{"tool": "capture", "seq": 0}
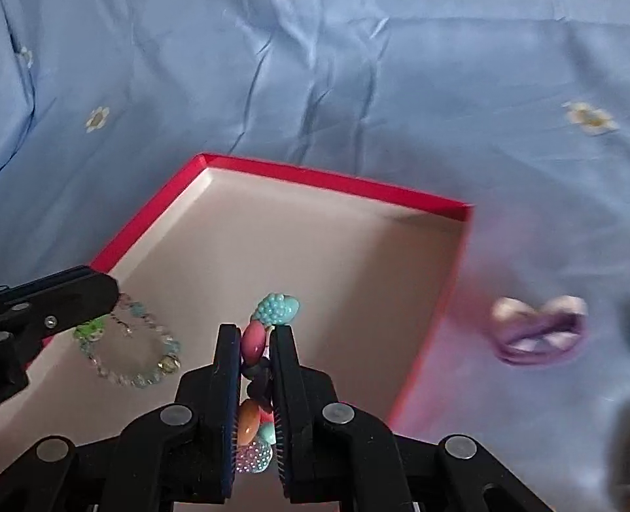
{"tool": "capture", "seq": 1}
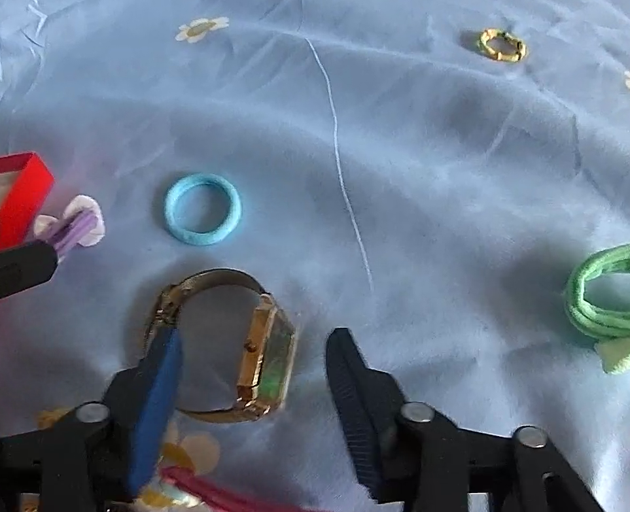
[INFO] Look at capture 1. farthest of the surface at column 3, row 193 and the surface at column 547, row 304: the surface at column 3, row 193
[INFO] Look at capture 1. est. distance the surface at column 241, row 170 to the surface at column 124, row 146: 87 mm
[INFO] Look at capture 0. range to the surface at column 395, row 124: 294 mm
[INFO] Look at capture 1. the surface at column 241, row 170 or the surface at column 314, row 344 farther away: the surface at column 241, row 170
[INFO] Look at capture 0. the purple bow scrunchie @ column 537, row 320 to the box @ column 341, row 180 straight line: 146 mm
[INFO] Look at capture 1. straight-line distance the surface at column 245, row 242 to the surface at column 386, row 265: 58 mm
